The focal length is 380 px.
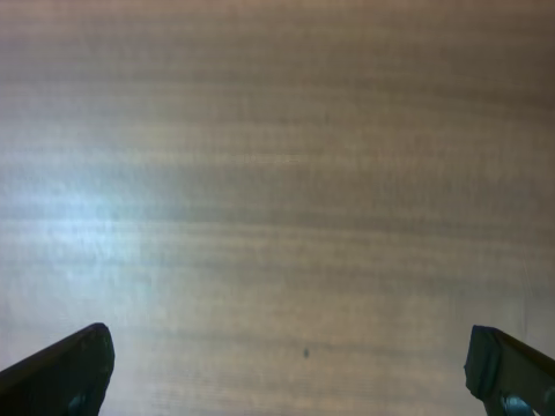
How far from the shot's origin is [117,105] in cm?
36.7

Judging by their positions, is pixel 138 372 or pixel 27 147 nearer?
pixel 138 372

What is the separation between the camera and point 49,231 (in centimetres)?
35.3

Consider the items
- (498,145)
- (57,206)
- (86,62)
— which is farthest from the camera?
(86,62)

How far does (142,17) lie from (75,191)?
0.185m

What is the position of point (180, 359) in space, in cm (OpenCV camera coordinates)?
(-8.1, 12.8, 31.9)

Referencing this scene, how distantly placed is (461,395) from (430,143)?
0.210 meters

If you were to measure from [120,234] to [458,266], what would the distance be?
0.296 m

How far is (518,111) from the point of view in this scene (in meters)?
0.322

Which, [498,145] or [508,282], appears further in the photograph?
[498,145]

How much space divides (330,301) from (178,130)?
0.208 m

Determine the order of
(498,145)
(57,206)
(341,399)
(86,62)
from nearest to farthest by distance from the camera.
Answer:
(341,399), (498,145), (57,206), (86,62)

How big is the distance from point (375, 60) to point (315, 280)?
0.689ft

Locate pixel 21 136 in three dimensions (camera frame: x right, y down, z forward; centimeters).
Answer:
(-24.8, -6.9, 37.3)

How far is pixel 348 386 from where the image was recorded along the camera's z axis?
300mm

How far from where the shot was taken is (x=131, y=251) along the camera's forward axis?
0.340 meters

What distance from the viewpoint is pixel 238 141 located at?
1.138 ft

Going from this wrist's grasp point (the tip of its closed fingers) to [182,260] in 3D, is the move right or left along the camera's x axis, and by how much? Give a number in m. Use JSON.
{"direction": "left", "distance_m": 0.088}

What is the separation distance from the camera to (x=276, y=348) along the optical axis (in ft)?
1.022

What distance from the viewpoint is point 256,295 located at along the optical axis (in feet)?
1.053

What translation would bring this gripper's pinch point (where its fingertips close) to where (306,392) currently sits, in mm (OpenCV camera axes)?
(20, 115, 208)

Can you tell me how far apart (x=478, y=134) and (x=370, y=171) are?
10.1 cm

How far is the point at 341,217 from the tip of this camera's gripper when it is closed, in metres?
0.236

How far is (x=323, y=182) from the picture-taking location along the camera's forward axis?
33.1 centimetres

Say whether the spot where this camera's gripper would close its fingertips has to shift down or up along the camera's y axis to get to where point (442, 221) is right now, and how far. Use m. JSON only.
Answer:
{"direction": "up", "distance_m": 0.023}

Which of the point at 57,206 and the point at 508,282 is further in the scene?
the point at 57,206

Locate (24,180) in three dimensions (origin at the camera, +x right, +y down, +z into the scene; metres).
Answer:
(-0.239, -0.026, 0.365)
